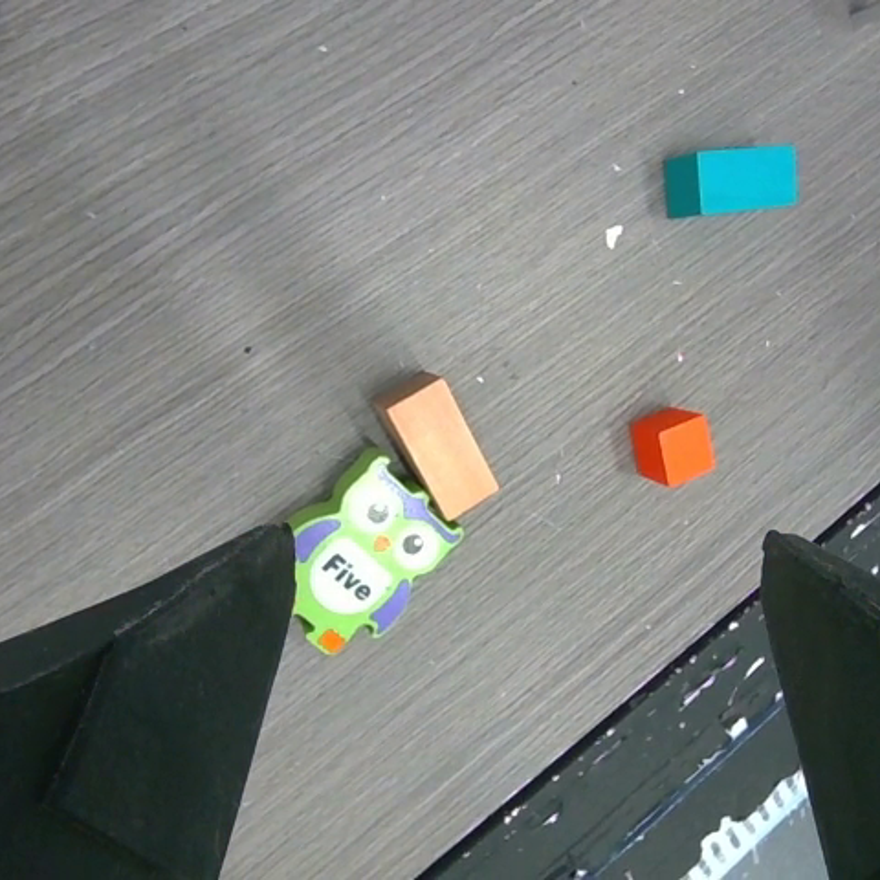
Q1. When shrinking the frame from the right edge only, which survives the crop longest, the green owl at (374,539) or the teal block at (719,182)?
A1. the green owl

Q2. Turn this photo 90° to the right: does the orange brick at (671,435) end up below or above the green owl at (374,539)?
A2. below

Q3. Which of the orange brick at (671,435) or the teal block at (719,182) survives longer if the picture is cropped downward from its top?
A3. the orange brick

